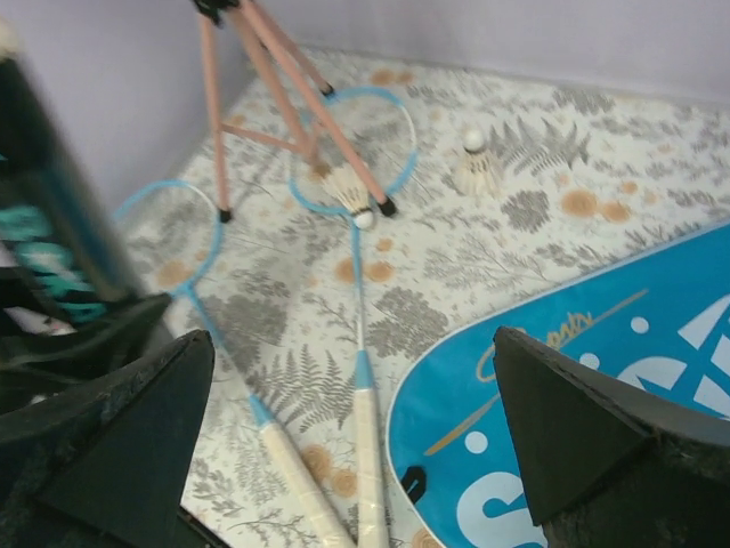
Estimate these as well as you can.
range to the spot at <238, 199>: 0.752 metres.
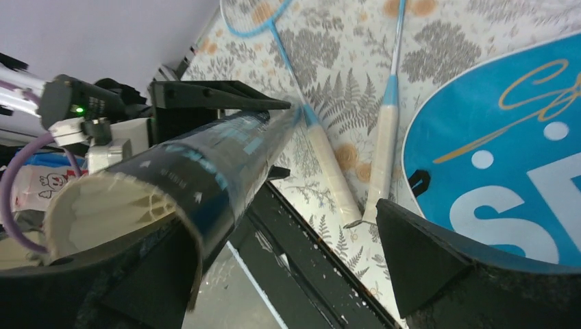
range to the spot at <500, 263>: 0.067 metres.
